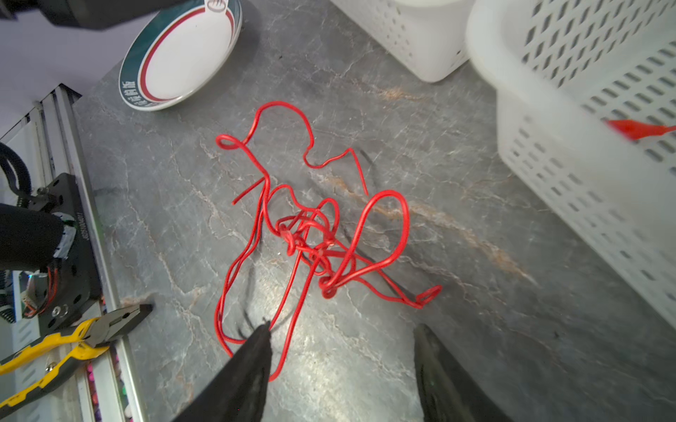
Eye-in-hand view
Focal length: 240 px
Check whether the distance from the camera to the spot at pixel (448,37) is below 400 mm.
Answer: yes
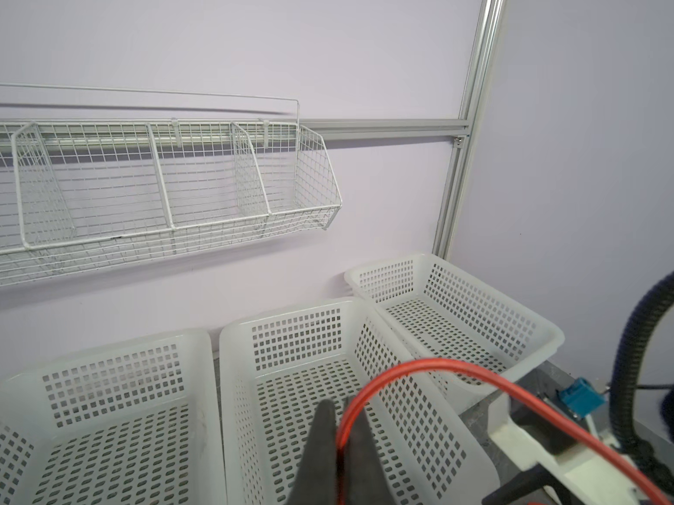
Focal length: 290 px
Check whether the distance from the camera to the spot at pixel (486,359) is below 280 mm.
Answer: no
